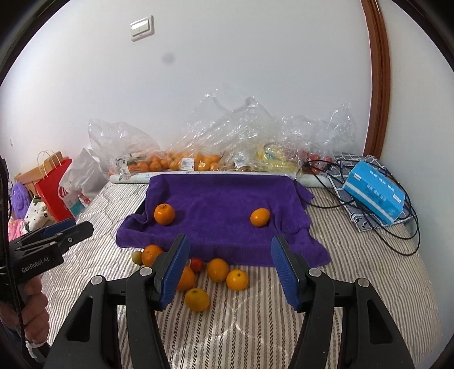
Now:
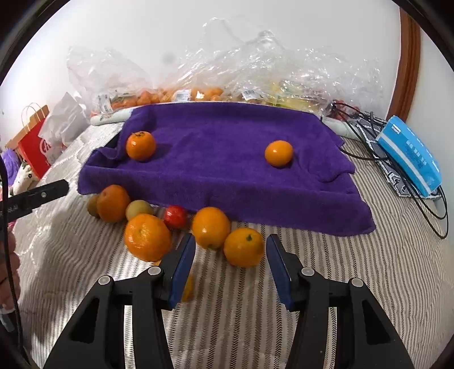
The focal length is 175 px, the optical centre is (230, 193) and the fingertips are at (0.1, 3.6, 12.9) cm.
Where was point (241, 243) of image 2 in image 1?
[234, 277]
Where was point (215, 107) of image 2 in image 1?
[213, 178]
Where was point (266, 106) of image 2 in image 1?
[252, 174]
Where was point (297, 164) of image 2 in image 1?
[273, 222]
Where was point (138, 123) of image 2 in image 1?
[156, 192]
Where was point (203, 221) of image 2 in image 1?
[213, 267]
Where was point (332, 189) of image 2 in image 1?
[294, 240]
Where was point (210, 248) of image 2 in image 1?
[218, 281]
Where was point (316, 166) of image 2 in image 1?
[286, 222]
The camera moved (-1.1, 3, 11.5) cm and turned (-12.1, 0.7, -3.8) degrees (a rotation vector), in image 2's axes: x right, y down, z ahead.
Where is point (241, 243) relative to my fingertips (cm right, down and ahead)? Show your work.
Match in image 1: (234, 277)
Lens distortion: too large to triangulate
Estimated depth ≈ 12.1 cm
Right of the camera = (x - centre x) · depth / focal length = (241 - 230) · 12.1 / 175 = 0.8 cm
Down from the camera = (y - centre y) · depth / focal length = (243 - 193) · 12.1 / 175 = 3.5 cm
From the fingertips = (right, down, depth) - fingertips = (0.8, 3.5, 12.1) - (0.1, 3.6, 12.9) = (0.7, -0.1, -0.8) cm
Between the fingers? yes
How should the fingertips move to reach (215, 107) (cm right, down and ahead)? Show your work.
Match in image 1: (213, 178)
Lens distortion: too large to triangulate
Estimated depth ≈ 29.2 cm
Right of the camera ≈ -2.8 cm
Down from the camera ≈ -15.7 cm
From the fingertips = (right, down, depth) - fingertips = (-2.8, -15.7, 29.2) - (0.1, 3.6, 12.9) = (-2.9, -19.3, 16.3) cm
Between the fingers? no
